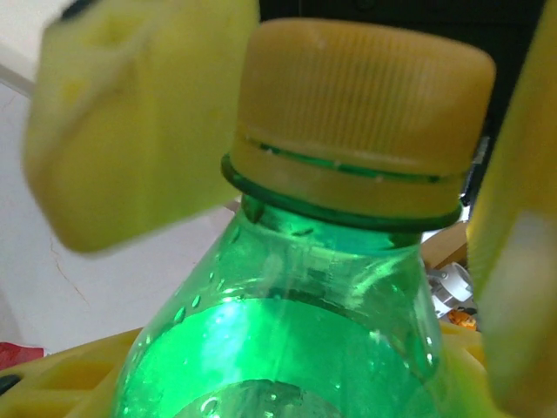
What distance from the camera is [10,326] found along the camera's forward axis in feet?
1.112

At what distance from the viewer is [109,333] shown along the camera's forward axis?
0.391 meters

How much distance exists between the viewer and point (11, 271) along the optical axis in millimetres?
377

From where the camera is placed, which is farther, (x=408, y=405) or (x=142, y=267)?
(x=142, y=267)

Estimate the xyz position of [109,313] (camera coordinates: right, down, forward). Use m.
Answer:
(-0.203, 0.126, 0.406)

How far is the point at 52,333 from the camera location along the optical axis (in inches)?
14.03

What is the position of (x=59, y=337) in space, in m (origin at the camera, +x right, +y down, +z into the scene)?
(-0.232, 0.136, 0.358)

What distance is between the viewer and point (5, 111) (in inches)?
21.44

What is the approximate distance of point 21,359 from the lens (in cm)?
27.5

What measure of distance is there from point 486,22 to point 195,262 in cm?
52.4

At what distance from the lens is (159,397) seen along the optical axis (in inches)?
2.30

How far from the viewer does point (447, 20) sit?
75 millimetres

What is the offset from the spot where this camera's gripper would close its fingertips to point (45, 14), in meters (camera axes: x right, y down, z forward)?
(-0.412, -0.376, 0.503)

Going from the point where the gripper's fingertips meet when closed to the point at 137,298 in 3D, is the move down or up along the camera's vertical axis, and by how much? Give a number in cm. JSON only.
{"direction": "down", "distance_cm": 8.2}

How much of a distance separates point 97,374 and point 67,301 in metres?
0.392

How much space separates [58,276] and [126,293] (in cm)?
8.0

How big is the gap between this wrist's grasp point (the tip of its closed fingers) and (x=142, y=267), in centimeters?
43.7

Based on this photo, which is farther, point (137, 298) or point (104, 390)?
point (137, 298)

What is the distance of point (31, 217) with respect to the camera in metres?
0.438

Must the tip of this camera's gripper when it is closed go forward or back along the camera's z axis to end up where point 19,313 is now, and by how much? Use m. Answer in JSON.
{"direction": "forward", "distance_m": 0.259}

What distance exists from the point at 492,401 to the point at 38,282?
0.455 m

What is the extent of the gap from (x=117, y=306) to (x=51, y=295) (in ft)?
0.234

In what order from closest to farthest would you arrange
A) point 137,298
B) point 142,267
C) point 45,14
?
point 137,298, point 142,267, point 45,14

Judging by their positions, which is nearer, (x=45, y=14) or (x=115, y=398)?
(x=115, y=398)

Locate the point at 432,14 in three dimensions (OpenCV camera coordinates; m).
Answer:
(0.034, -0.043, 0.076)

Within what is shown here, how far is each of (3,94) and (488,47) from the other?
2.383 feet

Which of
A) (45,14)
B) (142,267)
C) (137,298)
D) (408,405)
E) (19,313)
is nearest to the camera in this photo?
(408,405)
